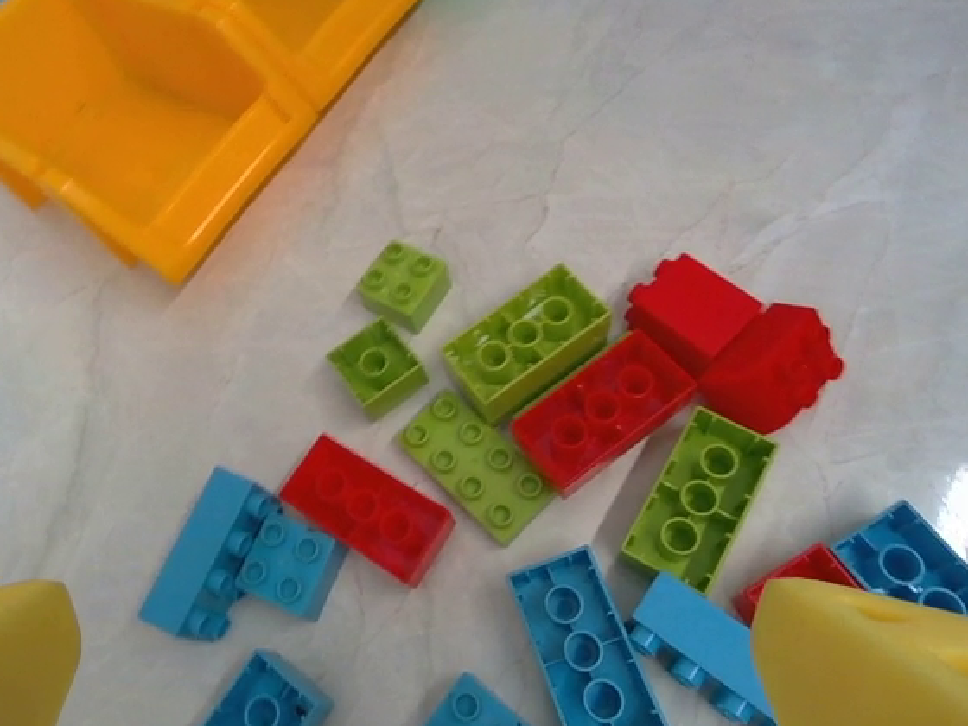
Q: How far apart are the fingertips and the blue brick at (609, 711)?
A: The blue brick at (609, 711) is located 16.6 cm from the end effector's fingertips.
Q: The blue lego at (267, 721): lateral and vertical shift needed to align the TCP?
A: The in-plane displacement between the gripper axis and the blue lego at (267, 721) amounts to 5.2 cm left and 15.3 cm down.
Q: how far is the blue lego at (267, 721) in front of gripper along the direction its pointing
A: The fingertips would come level with the blue lego at (267, 721) after a forward move of 9.4 cm.
